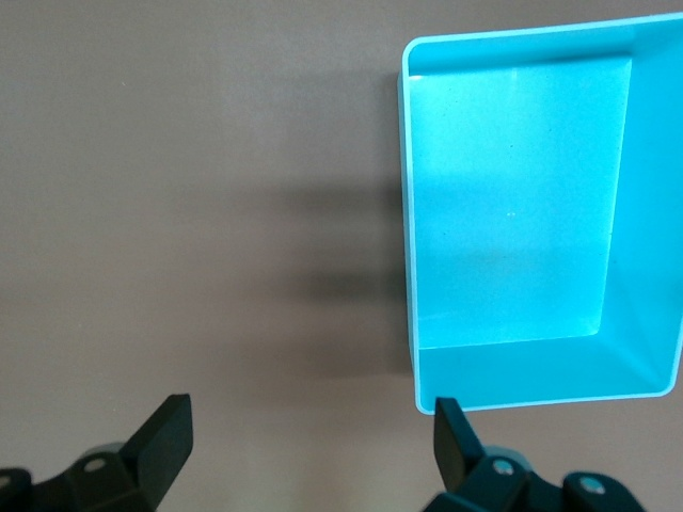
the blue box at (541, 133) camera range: 0.40 m
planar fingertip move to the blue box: Right 0.21 m, up 0.15 m
